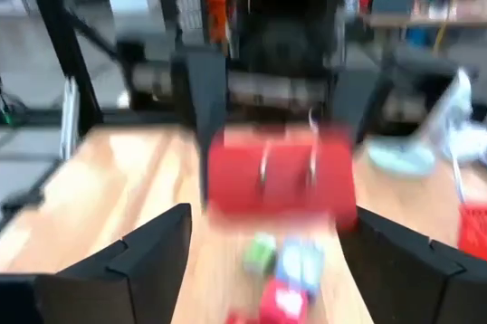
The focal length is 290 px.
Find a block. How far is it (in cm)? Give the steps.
Position in the image: (283, 301)
Edges: (261, 302), (308, 302)
Apparent span = 308 - 261 = 47 px
Actual span ≈ 4.2 cm
Distance from the camera = focal length × actual span / apparent span = 290 × 4.2 / 47 = 25.9 cm
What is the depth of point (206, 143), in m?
0.11
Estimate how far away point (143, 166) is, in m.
0.47
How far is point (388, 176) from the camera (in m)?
0.42
